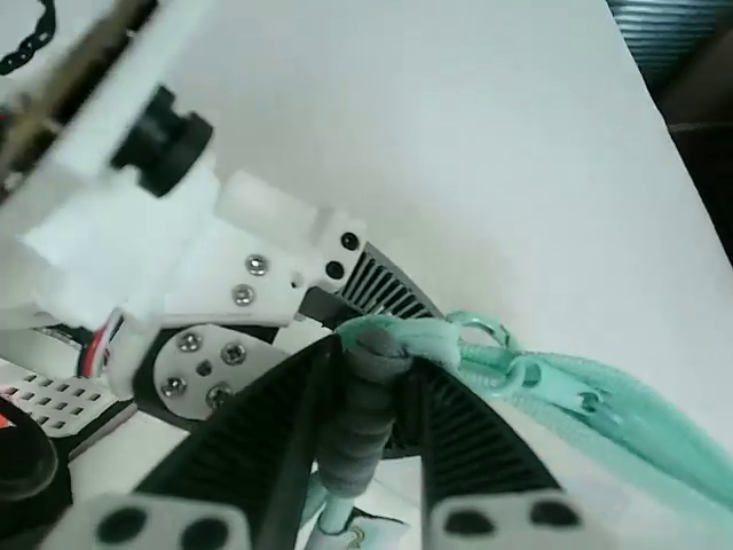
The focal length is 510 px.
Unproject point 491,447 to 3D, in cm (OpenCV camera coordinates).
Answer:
(2.1, 3.2, 9.6)

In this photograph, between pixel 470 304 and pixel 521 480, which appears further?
pixel 470 304

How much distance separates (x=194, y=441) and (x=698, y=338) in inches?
17.94

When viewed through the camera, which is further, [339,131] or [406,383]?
[339,131]

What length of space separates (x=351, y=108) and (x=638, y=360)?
0.303 metres

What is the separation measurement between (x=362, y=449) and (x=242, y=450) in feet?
0.157

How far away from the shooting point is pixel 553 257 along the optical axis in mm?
419

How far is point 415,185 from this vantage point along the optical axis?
403 millimetres

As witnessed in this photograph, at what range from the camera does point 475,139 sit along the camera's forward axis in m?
0.430

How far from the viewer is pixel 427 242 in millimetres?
392

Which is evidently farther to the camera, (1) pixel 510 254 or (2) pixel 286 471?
(1) pixel 510 254

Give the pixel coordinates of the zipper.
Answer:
(572, 389)

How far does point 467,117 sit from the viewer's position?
1.424ft

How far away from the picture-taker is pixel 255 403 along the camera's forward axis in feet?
0.344

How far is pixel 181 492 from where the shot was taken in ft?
0.268

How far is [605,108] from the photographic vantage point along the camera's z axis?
47.8cm

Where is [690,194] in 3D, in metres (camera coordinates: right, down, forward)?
(0.286, -0.075, 0.476)

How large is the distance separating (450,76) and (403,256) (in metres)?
0.171
